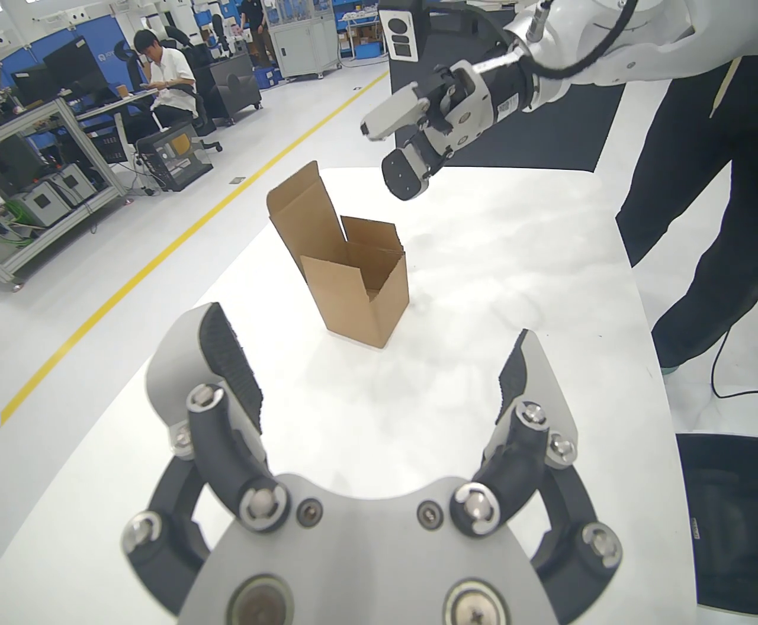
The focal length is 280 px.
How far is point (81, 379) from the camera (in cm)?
120.4
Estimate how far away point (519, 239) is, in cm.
42.1
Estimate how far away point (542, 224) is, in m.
0.434
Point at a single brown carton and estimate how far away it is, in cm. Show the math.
Position in the image: (362, 301)
Endpoints: (303, 167), (391, 335)
Size in pixels = √((391 - 303)² + (335 - 167)²) = 190 px
True size ≈ 20.2 cm
Depth = focal length × true size / size in pixels = 280 × 20.2 / 190 = 29.8 cm
